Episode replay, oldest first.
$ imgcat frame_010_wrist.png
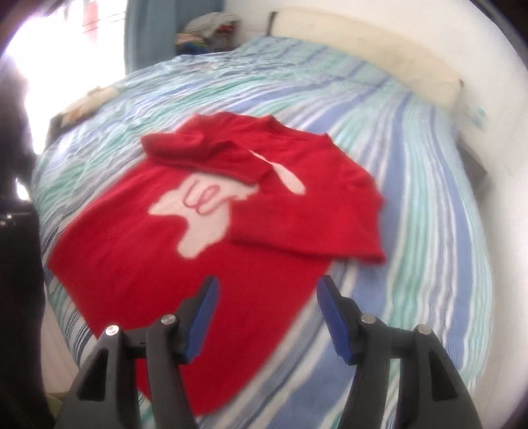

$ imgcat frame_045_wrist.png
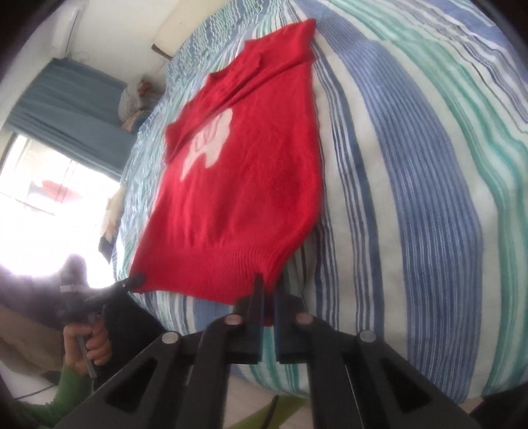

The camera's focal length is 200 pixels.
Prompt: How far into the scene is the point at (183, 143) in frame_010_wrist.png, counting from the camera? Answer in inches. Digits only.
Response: 12.0

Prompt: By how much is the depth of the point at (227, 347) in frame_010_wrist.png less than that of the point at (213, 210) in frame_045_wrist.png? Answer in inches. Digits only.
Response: 1.5

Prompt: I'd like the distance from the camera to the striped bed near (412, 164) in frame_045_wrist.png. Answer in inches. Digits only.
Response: 3.9

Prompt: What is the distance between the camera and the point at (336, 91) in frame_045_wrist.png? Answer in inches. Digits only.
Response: 5.8

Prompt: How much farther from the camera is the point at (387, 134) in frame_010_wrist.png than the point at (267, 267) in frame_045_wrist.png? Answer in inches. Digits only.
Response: 13.9

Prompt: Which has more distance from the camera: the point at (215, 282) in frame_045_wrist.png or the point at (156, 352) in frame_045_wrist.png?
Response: point at (215, 282) in frame_045_wrist.png

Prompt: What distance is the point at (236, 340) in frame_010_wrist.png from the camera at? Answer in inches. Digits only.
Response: 6.7

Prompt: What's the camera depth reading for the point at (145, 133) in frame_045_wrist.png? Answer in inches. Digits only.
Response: 41.7

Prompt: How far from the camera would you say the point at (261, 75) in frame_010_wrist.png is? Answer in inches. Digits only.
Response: 27.4

